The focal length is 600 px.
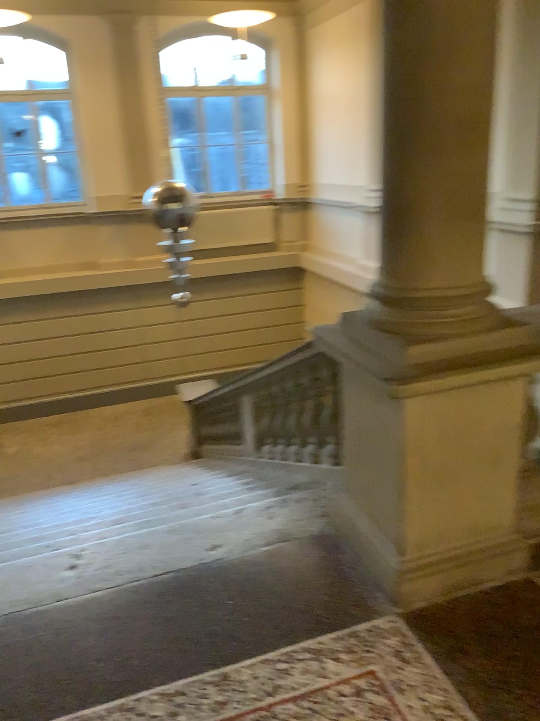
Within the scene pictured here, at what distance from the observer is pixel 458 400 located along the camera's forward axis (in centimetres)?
207

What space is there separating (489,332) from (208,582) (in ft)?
4.61

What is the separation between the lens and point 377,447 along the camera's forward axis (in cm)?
207

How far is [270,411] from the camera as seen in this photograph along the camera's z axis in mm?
3975

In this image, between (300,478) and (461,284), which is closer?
(461,284)

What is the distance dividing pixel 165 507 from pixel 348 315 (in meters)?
1.77

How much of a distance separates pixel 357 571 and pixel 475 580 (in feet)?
1.50

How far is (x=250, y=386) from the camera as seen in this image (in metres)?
4.00

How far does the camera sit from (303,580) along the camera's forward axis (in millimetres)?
2291

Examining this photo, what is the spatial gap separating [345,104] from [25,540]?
2498 mm

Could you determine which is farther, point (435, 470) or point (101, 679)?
point (435, 470)

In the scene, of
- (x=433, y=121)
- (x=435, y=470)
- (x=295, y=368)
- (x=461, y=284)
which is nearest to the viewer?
(x=433, y=121)

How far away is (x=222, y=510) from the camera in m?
2.90

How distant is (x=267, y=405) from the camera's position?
13.1ft

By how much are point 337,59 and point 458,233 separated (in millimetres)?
722

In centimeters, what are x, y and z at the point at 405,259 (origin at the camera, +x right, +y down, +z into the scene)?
(44, -30, 194)

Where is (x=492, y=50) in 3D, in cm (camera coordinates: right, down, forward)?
(69, -93, 183)

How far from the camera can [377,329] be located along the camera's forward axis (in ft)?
6.57

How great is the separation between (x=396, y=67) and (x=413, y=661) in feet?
6.02

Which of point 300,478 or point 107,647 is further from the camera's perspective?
point 300,478

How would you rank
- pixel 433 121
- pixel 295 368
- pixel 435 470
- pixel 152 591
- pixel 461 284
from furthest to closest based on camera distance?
pixel 295 368 → pixel 152 591 → pixel 435 470 → pixel 461 284 → pixel 433 121

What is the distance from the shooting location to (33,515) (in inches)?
156

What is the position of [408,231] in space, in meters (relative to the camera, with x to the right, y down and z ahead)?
(0.45, -0.39, 1.91)
